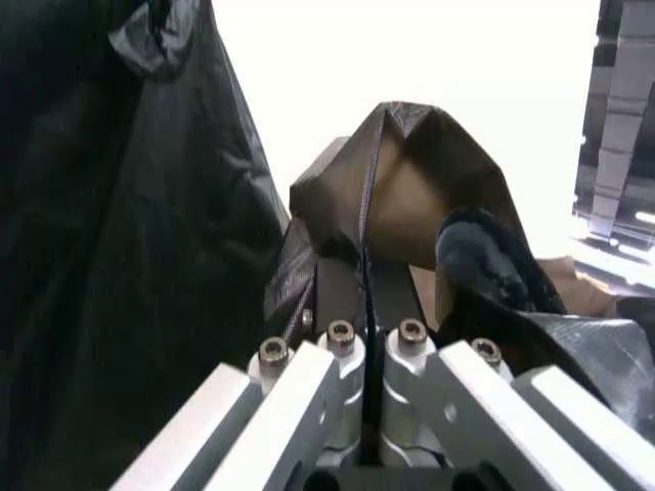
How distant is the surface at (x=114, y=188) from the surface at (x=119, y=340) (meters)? 0.067 meters
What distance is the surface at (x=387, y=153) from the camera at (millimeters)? 130 millimeters
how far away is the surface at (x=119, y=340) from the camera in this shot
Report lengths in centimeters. 19.3 centimeters
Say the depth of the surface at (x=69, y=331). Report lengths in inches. 6.8 inches
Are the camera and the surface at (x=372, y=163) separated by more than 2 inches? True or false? True
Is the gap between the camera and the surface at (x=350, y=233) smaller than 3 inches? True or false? False
